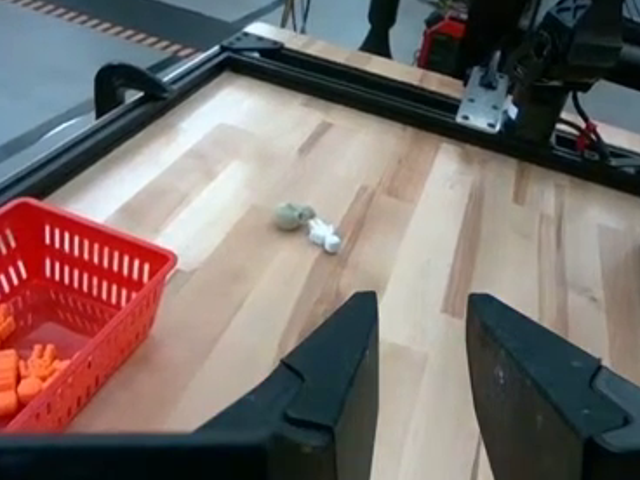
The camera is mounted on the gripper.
Question: Estimate how far the spot at pixel (588, 53) lies from the spot at pixel (626, 338) in the physical scene. A rough figure will do. Don't use digits.
Answer: two hundred eighty millimetres

Question: Can you tell how far the spot at pixel (166, 0) is from the camera? A rough figure will do. Don't use digits.
Answer: three thousand one hundred seventy-two millimetres

Question: Length of the straight line joining the spot at pixel (381, 186) and the spot at pixel (26, 58)? A rough figure will do. Don't use digits.
Answer: two thousand three hundred ninety-five millimetres

Question: Does the camera see the spot at pixel (588, 53) at a greater distance than the spot at pixel (26, 58)? Answer yes or no.
Answer: no

Question: Give me the depth of the spot at pixel (451, 202). A rough figure will do. Don't use digits.
Answer: five hundred thirty-two millimetres

Question: Camera distance of the spot at pixel (381, 186)? A rough figure will do. Don't use digits.
Answer: five hundred thirty-three millimetres

Question: Give the depth of the spot at pixel (626, 338) relative to the camera. A rough figure will do. Don't use digits.
Answer: four hundred nineteen millimetres

